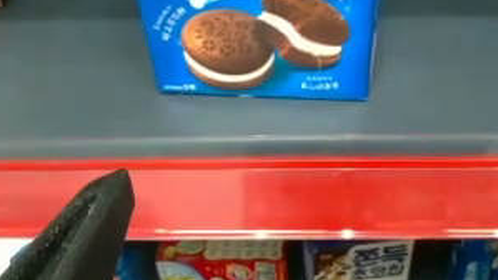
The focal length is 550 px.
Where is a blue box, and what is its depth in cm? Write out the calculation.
Location: (244, 40)
Endpoints: (140, 6), (377, 6)
Apparent size = 377 - 140 = 237 px
Real size ≈ 10.8 cm
Depth = focal length * real size / apparent size = 550 * 10.8 / 237 = 25.1 cm
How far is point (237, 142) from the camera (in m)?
0.253
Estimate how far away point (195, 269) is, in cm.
61.8
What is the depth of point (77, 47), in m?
0.318
